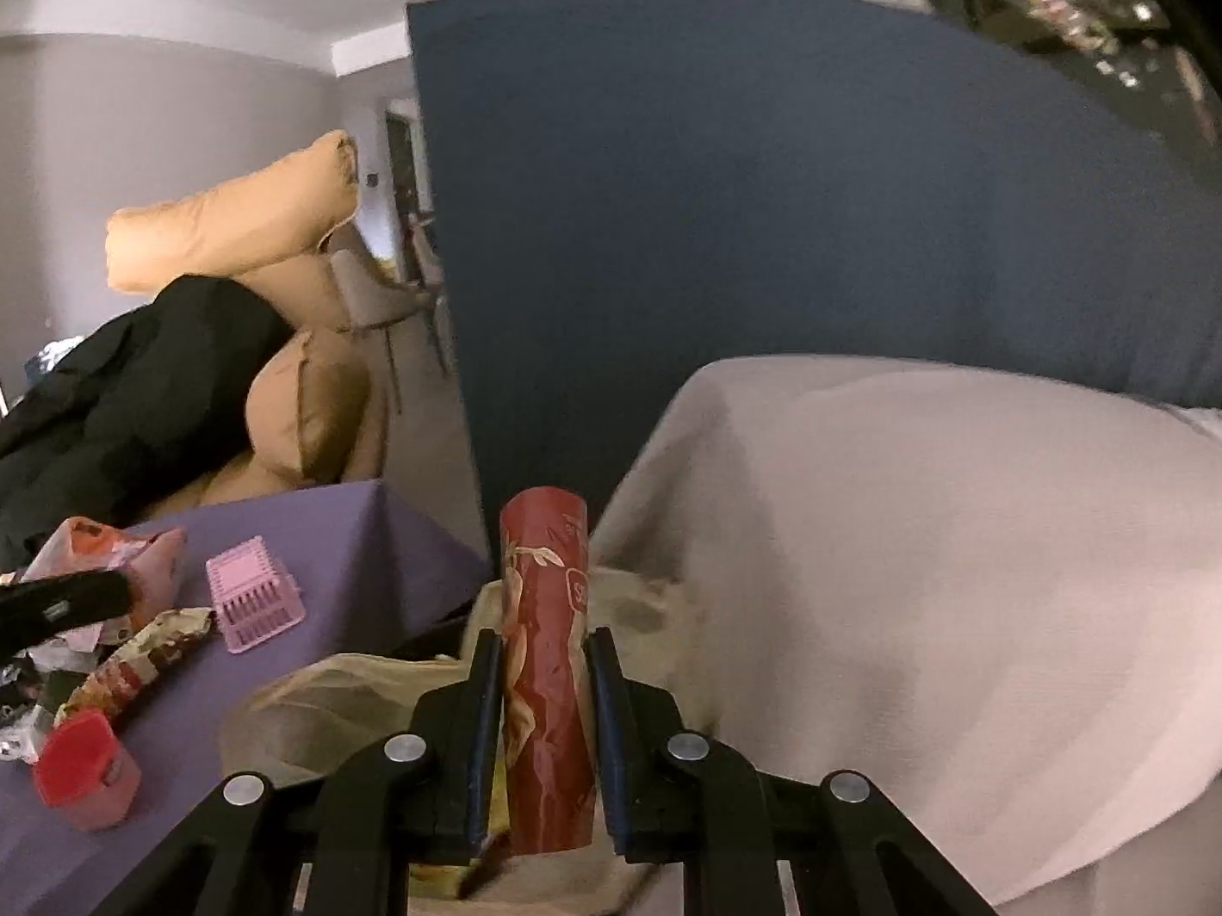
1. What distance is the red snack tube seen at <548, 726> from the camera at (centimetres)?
9.8 centimetres
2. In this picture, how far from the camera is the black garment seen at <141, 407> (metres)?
0.586 metres
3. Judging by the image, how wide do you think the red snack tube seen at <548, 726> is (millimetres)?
17 millimetres
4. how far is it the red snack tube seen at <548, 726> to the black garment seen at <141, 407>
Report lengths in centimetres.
77.4 centimetres
